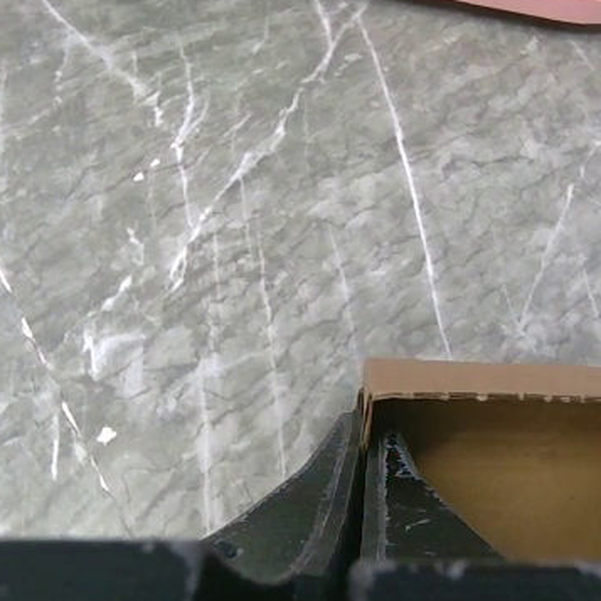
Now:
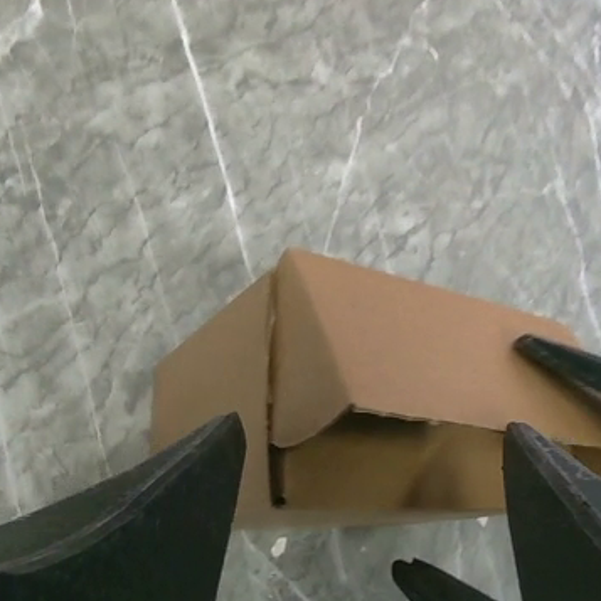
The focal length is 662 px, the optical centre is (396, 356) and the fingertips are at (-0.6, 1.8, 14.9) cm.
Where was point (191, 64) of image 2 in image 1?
[402, 156]
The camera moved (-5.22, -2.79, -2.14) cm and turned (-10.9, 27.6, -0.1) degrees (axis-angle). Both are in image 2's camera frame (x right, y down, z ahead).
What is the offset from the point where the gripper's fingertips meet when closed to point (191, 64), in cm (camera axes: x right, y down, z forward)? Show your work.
In image 1: (402, 156)
Lens distortion: small
With the camera's turn undone = (402, 156) rotated by (10.9, -27.6, 0.1) degrees = (41, -32)
Disparity in x = 41 - 191 = -150 px
Pixels from centre = 41 - 396 = -355 px
Depth = (focal length × move right - pixels from centre × move ahead) / disparity = (662 × (-5.22) - (-355) × (-2.14)) / (-150) = (-3455.64 - 759.7) / (-150) = -4215.34 / (-150) = 28.1 cm
Right of the camera = (x - centre x) × depth / focal length = (191 - 396) × 28.1 / 662 = -8.7 cm
Down from the camera = (y - centre y) × depth / focal length = (64 - 356) × 28.1 / 662 = -12.4 cm
Offset = (right, down, depth) - fingertips = (-8.7, -12.4, 28.1) - (-0.6, 1.8, 14.9) = (-8.1, -14.2, 13.2) cm
If I closed now, would that point be between the fingertips? no
